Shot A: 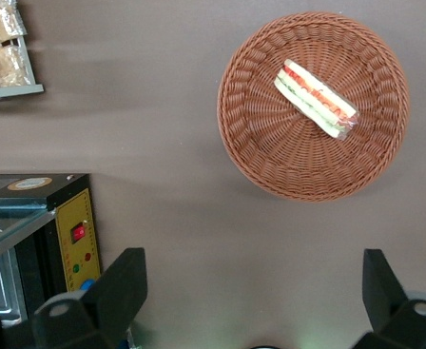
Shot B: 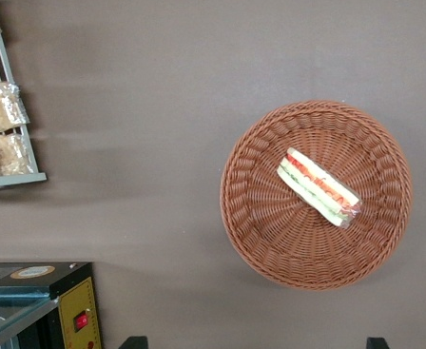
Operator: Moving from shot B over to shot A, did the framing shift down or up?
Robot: down
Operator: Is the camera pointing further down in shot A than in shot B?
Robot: yes
